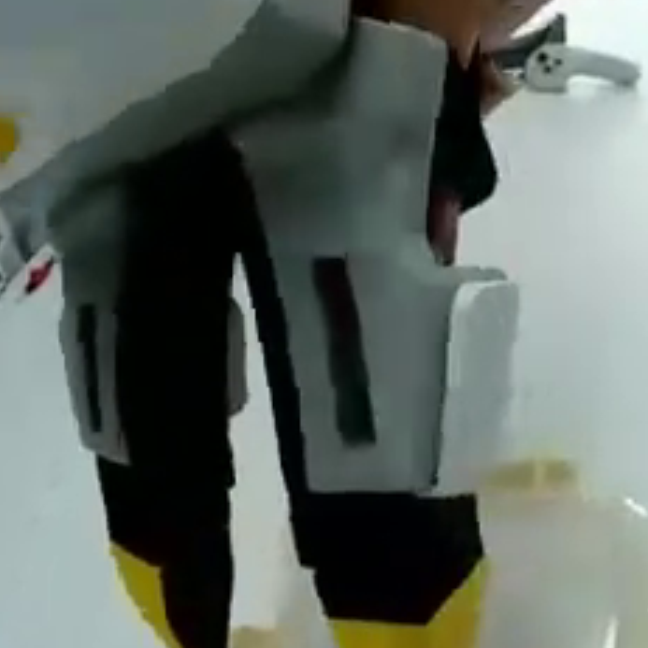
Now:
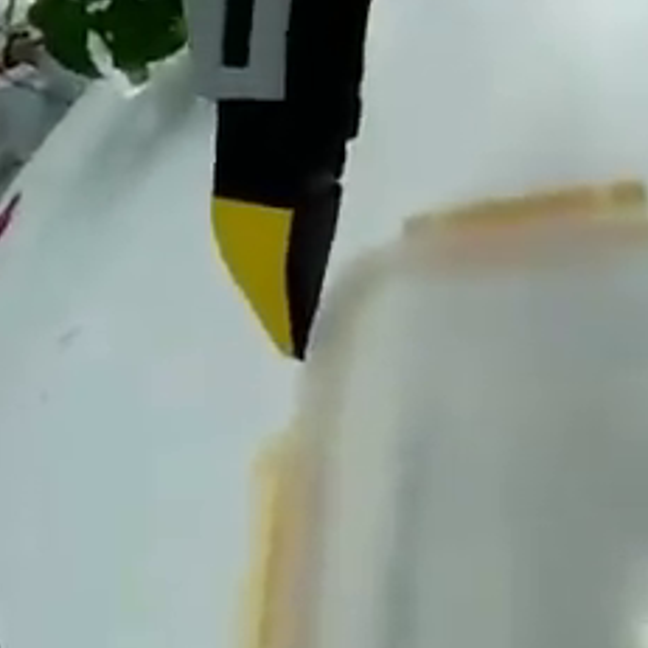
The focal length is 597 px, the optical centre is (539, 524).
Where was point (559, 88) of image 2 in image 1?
[555, 295]
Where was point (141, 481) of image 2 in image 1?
hidden
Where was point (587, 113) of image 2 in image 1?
[574, 327]
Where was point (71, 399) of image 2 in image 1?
[83, 495]
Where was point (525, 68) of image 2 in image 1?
[529, 267]
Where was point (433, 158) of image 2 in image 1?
hidden
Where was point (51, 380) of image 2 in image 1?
[66, 468]
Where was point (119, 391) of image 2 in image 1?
hidden
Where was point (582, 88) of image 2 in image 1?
[575, 298]
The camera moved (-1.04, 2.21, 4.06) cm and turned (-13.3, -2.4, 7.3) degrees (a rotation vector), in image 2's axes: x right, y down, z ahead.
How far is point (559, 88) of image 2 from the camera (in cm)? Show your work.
Match in image 1: (555, 295)
Lens distortion: too large to triangulate
Estimated depth: about 25.7 cm
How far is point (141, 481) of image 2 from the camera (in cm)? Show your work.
Match in image 1: hidden, so can't triangulate
Estimated depth: about 23.4 cm
